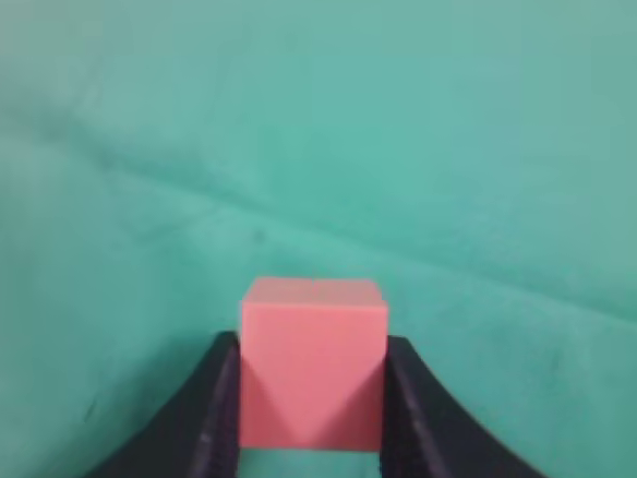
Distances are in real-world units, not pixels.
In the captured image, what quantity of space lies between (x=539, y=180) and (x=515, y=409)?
0.091 m

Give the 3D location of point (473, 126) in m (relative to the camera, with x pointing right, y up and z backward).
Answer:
(0.061, 0.044, -0.210)

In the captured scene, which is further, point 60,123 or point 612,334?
point 612,334

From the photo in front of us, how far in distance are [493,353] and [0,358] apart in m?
0.183

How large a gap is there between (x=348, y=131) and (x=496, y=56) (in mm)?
66

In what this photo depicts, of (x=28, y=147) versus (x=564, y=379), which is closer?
(x=28, y=147)

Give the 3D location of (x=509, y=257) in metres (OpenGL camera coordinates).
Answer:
(0.076, -0.007, -0.213)

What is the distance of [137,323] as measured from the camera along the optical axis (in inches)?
7.76

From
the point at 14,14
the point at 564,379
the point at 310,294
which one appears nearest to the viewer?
the point at 310,294

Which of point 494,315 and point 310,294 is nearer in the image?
point 310,294

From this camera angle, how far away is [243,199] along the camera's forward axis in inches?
7.90

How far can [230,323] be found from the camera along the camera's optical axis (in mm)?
201

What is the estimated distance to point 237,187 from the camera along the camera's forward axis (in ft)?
0.657

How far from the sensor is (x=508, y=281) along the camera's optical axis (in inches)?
8.38

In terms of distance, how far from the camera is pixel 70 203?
19.4cm

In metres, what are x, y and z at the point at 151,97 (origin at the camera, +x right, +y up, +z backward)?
(-0.062, 0.052, -0.196)

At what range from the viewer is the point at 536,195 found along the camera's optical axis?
0.214 meters

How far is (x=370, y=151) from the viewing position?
206mm

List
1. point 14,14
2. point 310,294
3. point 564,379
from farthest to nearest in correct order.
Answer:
point 564,379
point 14,14
point 310,294

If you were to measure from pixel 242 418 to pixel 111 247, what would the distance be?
13.0 cm

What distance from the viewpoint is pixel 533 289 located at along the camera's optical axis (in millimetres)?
214

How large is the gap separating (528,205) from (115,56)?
0.167 meters

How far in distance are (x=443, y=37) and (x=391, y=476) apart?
0.568 feet
